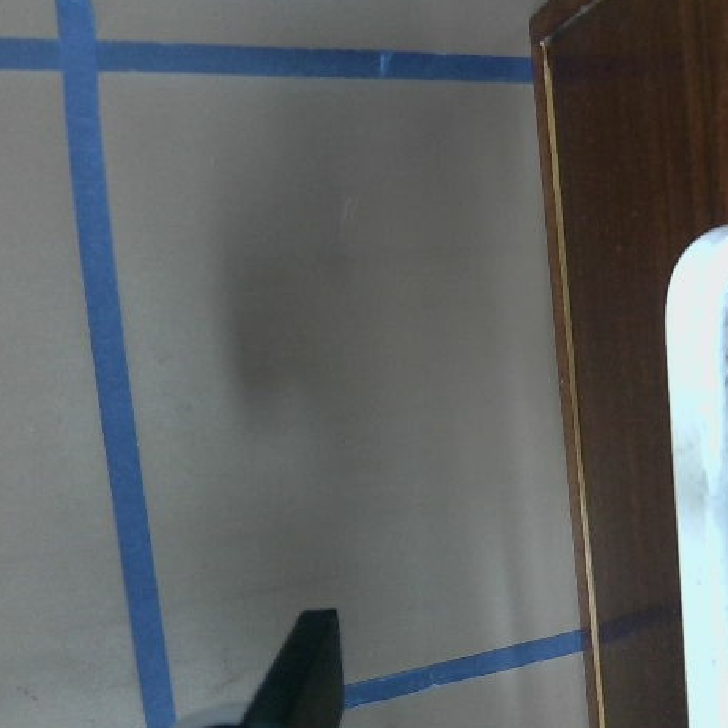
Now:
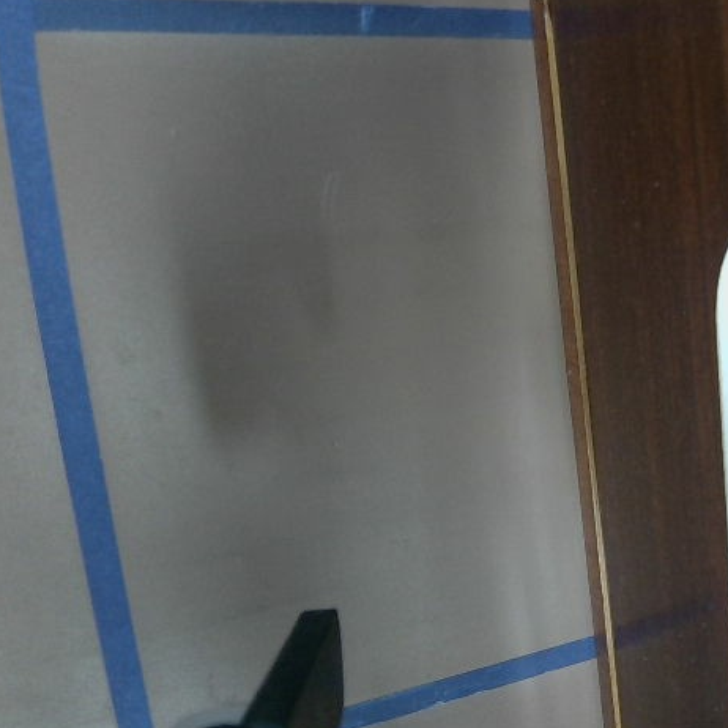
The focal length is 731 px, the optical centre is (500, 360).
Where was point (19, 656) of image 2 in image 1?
[57, 622]
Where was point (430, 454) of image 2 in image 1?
[432, 453]
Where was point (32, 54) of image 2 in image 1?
[94, 90]
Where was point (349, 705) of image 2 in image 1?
[351, 684]
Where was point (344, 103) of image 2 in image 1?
[363, 136]
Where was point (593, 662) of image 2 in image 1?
[579, 654]
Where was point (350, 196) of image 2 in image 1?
[366, 218]
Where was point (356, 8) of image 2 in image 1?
[376, 55]
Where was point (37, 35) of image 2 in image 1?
[99, 75]
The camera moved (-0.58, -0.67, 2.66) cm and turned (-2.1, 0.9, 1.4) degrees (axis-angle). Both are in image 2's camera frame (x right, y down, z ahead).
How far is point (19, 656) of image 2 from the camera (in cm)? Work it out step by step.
Match in image 1: (57, 622)
Lens distortion: small
Without the rotation = (57, 622) rotated by (2.1, -0.9, -1.4) degrees = (53, 605)
Shift in y = 605 − 656 = -51 px
Pixels from centre = 605 − 360 = 245 px
Depth = (focal length × move down − pixels from centre × move ahead) / shift = (731 × (-0.67) − 245 × 2.66) / (-51) = (-489.77 − 651.7) / (-51) = -1141.47 / (-51) = 22.4 cm
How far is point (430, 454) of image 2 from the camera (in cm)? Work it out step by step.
Match in image 1: (432, 453)
Lens distortion: small
Without the rotation = (432, 453) rotated by (2.1, -0.9, -1.4) degrees = (423, 428)
Shift in y = 428 − 454 = -26 px
Pixels from centre = 428 − 360 = 68 px
Depth = (focal length × move down − pixels from centre × move ahead) / shift = (731 × (-0.67) − 68 × 2.66) / (-26) = (-489.77 − 180.88) / (-26) = -670.65 / (-26) = 25.8 cm
